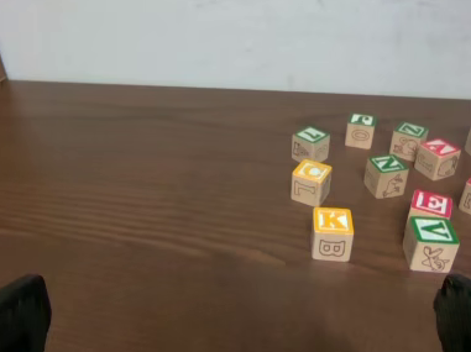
To reach the yellow-faced cube near (x=312, y=176), the hand has to go right.
